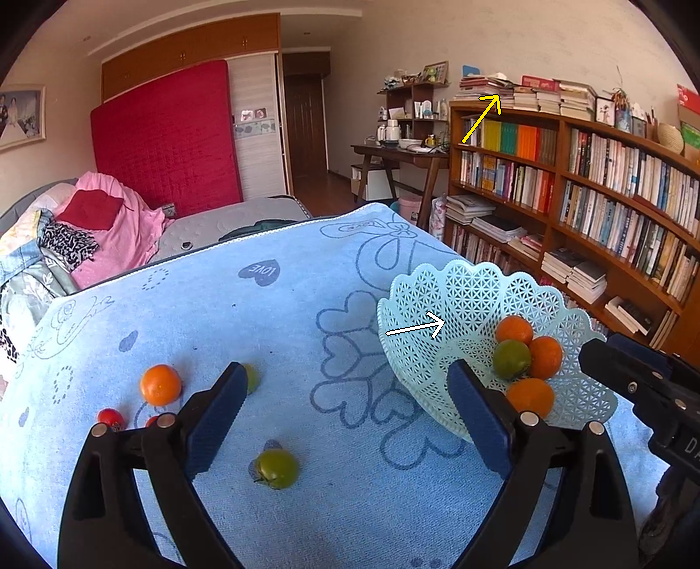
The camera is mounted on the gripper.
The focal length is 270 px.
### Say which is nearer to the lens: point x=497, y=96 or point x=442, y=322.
Should be point x=442, y=322.

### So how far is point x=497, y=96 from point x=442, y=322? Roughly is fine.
1502 millimeters

